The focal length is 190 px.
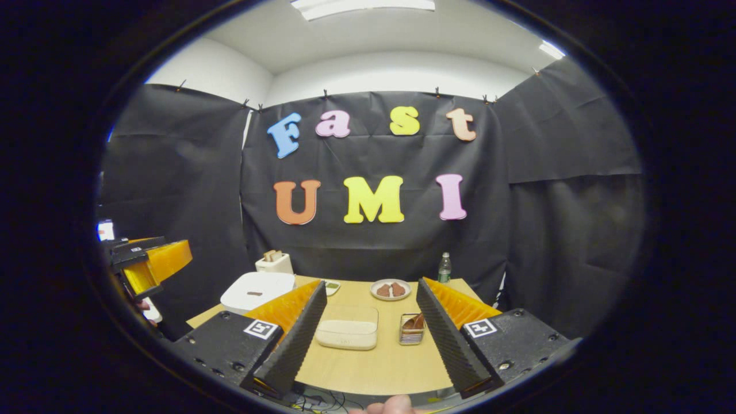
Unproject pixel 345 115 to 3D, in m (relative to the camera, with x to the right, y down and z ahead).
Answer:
(-0.165, -0.735, 1.094)

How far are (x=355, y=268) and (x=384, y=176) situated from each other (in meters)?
0.666

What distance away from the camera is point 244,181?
1080 millimetres

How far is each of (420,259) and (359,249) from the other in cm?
37.3

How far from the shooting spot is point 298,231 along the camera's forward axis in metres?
1.103

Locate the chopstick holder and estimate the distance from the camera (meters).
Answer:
(412, 331), 0.434 meters

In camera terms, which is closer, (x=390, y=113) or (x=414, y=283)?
(x=414, y=283)

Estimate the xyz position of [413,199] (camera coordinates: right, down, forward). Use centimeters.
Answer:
(25.9, -7.9, 107.3)

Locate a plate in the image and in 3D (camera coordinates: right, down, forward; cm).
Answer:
(391, 289), at (11.0, 43.9, 83.0)

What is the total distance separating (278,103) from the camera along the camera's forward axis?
1189 mm

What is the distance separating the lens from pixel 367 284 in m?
0.916

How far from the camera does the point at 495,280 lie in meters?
0.967

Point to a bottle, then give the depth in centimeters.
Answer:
[444, 268], 77.7 centimeters

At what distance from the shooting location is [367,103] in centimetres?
108.9

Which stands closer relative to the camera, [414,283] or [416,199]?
[414,283]

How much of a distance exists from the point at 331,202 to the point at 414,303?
0.790m

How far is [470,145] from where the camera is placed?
1027 mm

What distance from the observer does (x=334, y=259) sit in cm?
108.4

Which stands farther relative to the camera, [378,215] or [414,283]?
[378,215]

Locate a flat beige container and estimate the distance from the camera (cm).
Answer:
(348, 334), 46.0 cm

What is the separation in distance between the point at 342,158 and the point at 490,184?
3.198ft
